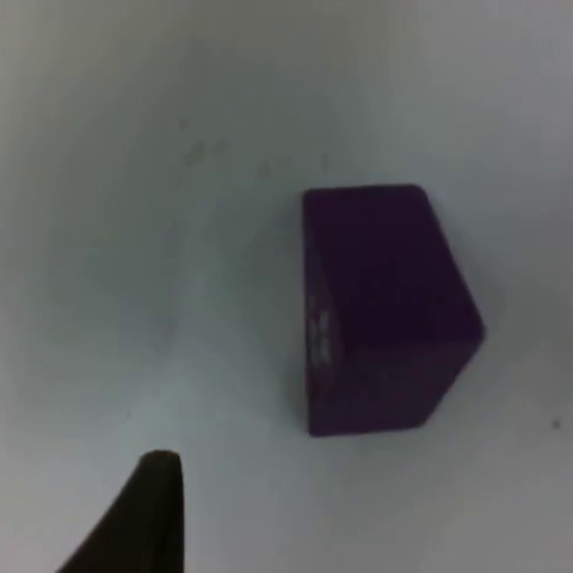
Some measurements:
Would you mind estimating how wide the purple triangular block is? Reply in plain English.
I'd say 1.4 inches.
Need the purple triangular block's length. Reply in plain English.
Probably 2.2 inches.
